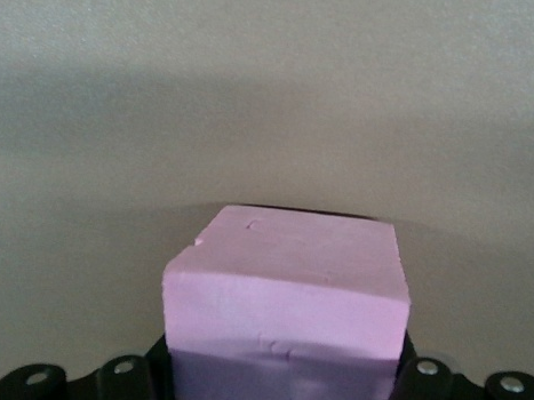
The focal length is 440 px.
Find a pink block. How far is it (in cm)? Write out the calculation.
Location: (287, 302)
Edge pixels: (166, 322), (406, 322)
Apparent size = 406 - 166 = 240 px
True size ≈ 6.3 cm
Depth = focal length * true size / apparent size = 440 * 6.3 / 240 = 11.6 cm
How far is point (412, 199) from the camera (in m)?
0.171
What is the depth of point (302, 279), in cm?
11.4
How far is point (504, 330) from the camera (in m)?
0.182
